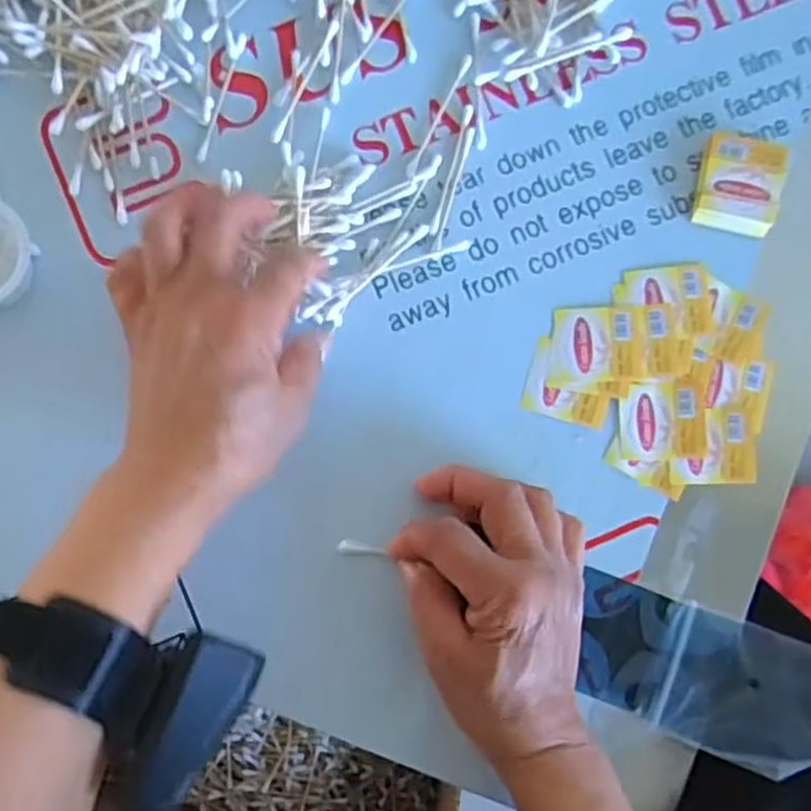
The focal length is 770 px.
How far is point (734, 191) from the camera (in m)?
0.40
